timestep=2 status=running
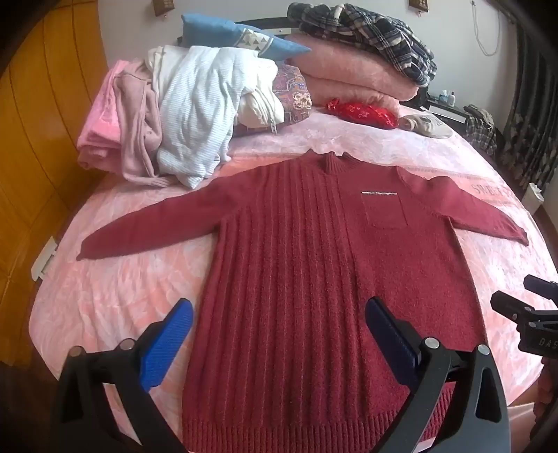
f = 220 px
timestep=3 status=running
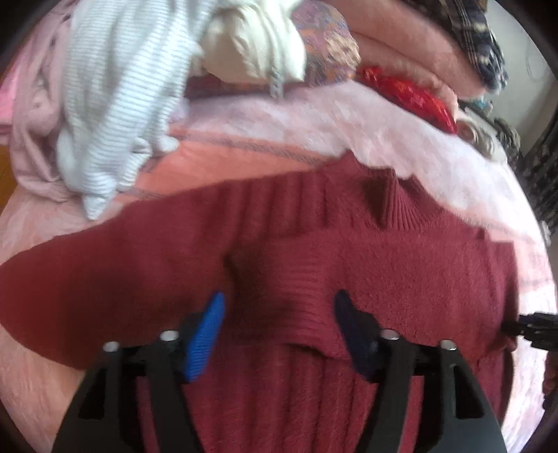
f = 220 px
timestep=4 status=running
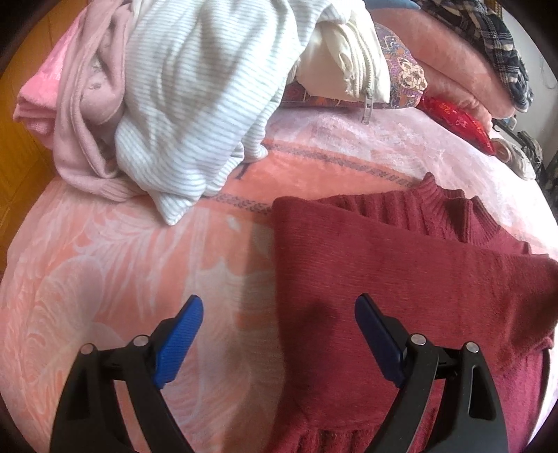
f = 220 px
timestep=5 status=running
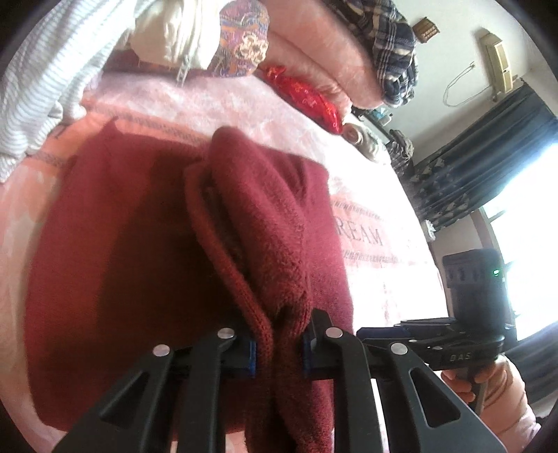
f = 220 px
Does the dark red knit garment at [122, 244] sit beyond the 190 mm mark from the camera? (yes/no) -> No
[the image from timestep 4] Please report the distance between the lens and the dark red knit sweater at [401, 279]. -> ~138 mm
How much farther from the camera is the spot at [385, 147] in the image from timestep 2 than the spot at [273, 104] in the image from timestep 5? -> 127 mm
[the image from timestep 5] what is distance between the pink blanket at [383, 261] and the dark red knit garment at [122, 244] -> ~433 mm
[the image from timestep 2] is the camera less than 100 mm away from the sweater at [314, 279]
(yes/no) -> No
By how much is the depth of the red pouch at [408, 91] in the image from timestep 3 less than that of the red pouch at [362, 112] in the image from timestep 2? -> 317 mm
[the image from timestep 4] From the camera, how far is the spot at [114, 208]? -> ~219 mm
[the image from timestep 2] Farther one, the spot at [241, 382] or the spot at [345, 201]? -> The spot at [345, 201]
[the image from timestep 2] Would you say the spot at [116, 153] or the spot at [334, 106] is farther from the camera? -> The spot at [334, 106]
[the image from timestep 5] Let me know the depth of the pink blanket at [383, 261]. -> ~402 mm
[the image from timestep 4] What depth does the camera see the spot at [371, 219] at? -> ~173 mm
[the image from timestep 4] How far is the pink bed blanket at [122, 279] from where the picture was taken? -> ~171 mm
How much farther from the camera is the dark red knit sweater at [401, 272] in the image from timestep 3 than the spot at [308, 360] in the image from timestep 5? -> 108 mm
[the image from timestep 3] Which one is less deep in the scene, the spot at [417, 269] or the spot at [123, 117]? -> The spot at [123, 117]
